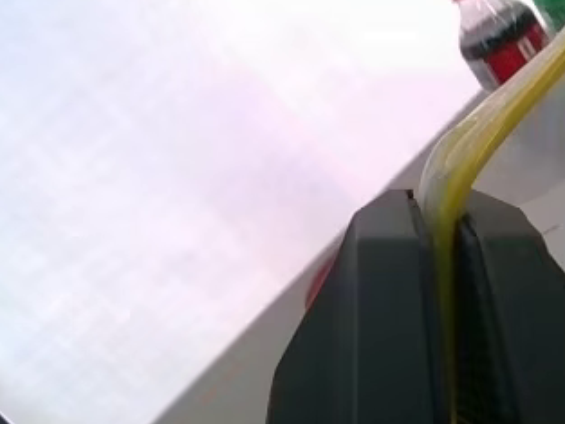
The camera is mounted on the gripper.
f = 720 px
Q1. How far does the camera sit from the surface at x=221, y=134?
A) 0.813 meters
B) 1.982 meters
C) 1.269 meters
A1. A

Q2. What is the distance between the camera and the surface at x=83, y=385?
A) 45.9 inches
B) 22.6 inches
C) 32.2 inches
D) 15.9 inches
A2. C

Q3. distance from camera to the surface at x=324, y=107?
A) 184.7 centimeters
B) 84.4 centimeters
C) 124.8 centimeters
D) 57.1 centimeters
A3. B

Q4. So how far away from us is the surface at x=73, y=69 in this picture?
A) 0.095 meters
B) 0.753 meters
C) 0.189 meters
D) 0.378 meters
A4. B

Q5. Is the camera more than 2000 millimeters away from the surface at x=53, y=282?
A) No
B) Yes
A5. A

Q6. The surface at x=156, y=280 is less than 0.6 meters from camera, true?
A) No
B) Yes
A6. A

